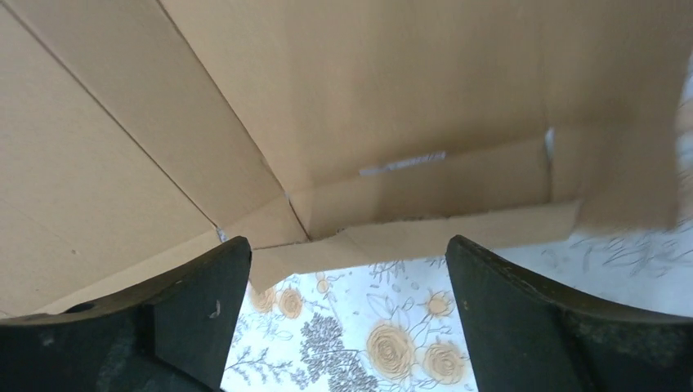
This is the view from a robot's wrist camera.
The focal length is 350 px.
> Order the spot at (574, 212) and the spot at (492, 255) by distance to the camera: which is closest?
The spot at (492, 255).
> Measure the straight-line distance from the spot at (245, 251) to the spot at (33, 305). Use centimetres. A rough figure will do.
Approximately 24 cm.
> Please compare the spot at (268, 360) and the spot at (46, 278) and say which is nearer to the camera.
The spot at (46, 278).
